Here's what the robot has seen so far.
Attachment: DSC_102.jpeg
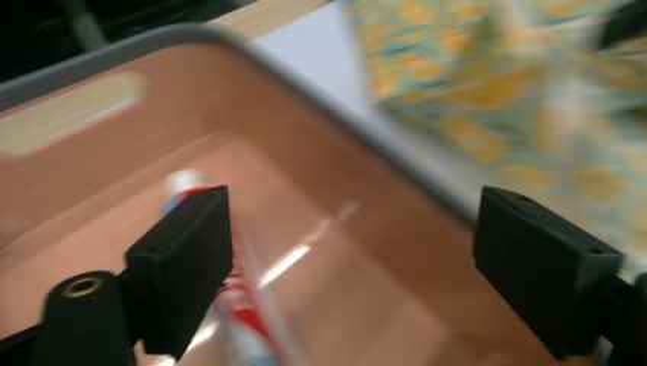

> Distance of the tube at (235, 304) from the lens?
approx. 6.9 inches
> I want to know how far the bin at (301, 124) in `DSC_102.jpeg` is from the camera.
approx. 7.6 inches
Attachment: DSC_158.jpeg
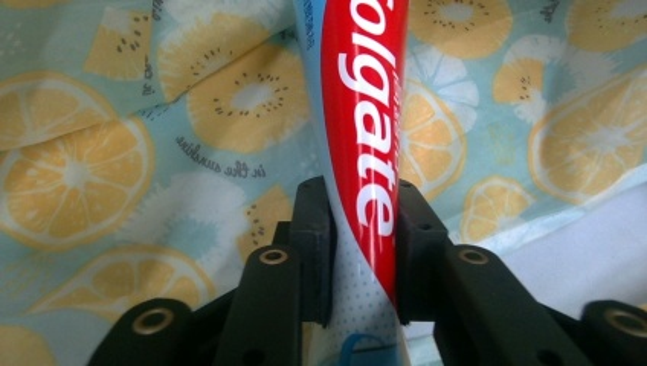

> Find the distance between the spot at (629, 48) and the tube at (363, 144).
approx. 5.1 inches
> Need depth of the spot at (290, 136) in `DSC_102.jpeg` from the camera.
approx. 8.3 inches
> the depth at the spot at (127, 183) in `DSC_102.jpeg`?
approx. 9.3 inches
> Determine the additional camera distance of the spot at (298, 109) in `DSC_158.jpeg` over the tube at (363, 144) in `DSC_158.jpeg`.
approx. 2.1 inches
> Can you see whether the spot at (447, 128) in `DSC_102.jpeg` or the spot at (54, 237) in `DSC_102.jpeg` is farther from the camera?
the spot at (447, 128) in `DSC_102.jpeg`
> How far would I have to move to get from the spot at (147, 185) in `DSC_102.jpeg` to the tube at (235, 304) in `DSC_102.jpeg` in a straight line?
approx. 4.7 inches
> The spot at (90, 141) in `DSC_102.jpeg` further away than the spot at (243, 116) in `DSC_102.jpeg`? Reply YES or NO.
NO
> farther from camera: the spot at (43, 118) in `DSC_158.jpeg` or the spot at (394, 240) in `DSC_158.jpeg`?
the spot at (43, 118) in `DSC_158.jpeg`
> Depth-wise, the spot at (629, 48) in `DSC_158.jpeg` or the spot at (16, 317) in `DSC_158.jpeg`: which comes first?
the spot at (16, 317) in `DSC_158.jpeg`
